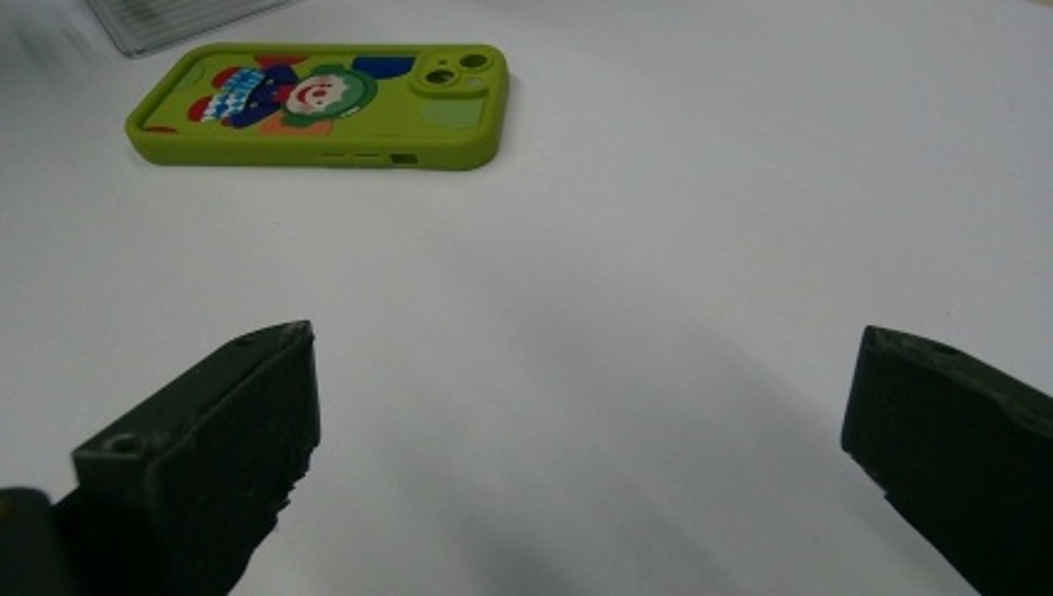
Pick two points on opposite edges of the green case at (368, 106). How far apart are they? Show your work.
Actual span ≈ 15.3 cm
Edge pixels: (140, 106), (502, 106)
Span in pixels = 502 − 140 = 362 px
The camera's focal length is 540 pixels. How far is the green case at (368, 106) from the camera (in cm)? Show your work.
Distance from the camera = focal length × actual span / span in pixels = 540 × 15.3 / 362 = 22.8 cm
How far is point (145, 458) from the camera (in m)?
0.053
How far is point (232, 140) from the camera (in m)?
0.212
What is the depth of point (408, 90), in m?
0.231
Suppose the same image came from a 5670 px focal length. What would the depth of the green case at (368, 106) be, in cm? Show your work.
Distance from the camera = focal length × actual span / span in pixels = 5670 × 15.3 / 362 = 239.6 cm
